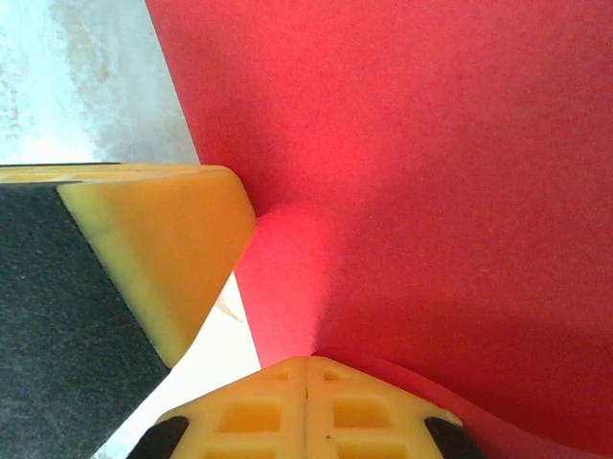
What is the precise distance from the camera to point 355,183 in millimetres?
71

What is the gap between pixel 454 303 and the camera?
6.4 cm

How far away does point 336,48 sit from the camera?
65 millimetres

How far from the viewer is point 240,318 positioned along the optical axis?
0.372 ft

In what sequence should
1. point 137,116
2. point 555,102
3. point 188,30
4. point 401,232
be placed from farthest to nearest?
point 137,116 → point 188,30 → point 401,232 → point 555,102

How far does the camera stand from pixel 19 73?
0.187 meters

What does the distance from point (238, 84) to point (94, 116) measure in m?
0.089

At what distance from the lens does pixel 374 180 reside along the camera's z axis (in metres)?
0.068

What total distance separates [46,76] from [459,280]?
0.189 metres

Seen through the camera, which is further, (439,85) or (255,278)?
(255,278)

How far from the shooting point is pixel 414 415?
0.064 metres

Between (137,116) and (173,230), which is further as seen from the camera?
(137,116)

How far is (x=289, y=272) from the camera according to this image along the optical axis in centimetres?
9.1

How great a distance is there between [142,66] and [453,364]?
112mm

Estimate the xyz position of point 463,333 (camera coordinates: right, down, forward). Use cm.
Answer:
(2.7, 1.7, 6.5)

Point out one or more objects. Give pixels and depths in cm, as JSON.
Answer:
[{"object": "paper", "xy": [431, 172], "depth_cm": 6.0}]

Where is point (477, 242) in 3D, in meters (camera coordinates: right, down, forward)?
(0.027, 0.001, 0.059)

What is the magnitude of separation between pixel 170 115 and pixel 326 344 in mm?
76
